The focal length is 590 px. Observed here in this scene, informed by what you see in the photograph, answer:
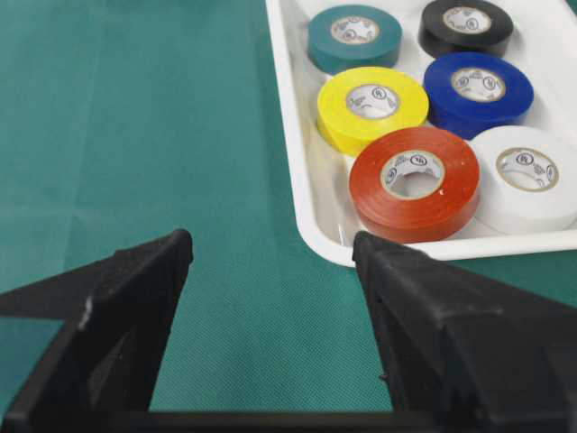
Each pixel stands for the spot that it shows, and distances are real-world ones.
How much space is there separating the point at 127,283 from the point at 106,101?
0.35 meters

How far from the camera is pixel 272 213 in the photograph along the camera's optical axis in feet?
1.18

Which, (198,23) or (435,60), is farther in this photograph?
(198,23)

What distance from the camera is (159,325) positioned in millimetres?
130

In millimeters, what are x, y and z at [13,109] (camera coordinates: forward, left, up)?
(424, 196, 84)

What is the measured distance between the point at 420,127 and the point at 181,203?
0.506ft

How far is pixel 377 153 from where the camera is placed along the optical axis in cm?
35.4

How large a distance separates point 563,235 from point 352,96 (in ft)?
0.56

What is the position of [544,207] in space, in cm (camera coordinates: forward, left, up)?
(33.4, -14.8, 1.0)

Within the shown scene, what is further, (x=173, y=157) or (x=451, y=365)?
(x=173, y=157)

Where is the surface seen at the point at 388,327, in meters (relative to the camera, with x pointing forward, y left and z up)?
(0.130, -0.023, -0.022)

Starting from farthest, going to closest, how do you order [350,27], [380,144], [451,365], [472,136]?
1. [350,27]
2. [472,136]
3. [380,144]
4. [451,365]

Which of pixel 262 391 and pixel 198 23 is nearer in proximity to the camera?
pixel 262 391

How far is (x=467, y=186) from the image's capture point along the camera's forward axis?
0.32 metres

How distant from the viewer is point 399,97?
394 mm

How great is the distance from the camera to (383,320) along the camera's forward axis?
13.1 centimetres

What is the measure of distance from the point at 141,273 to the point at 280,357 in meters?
0.20

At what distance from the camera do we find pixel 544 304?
0.10 m

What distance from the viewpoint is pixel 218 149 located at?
1.298ft

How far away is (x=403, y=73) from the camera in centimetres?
40.9

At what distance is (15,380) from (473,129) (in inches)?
14.05

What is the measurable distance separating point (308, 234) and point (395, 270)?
17.9 cm

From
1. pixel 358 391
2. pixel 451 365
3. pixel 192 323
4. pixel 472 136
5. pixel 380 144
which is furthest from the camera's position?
pixel 472 136
